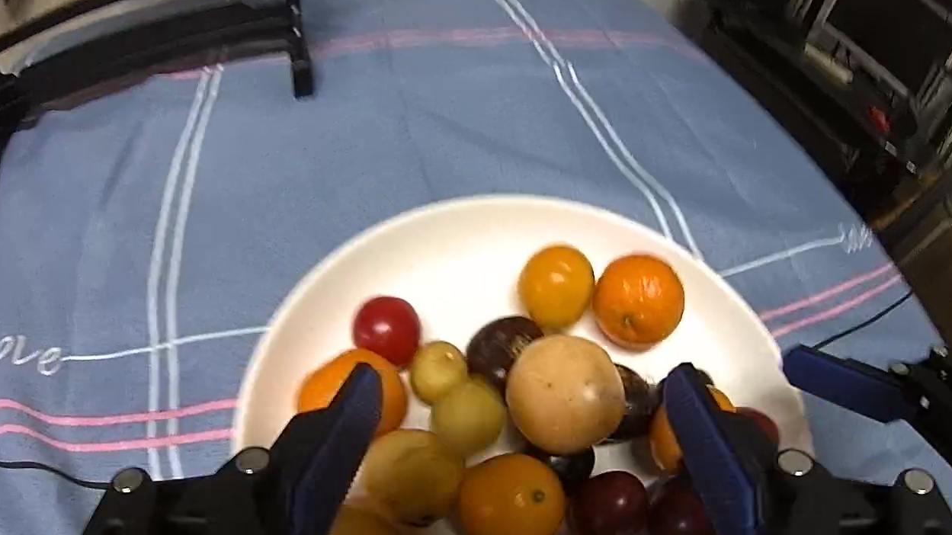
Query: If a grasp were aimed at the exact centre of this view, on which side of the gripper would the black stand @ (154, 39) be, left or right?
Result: left
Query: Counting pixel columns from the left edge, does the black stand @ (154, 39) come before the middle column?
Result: yes
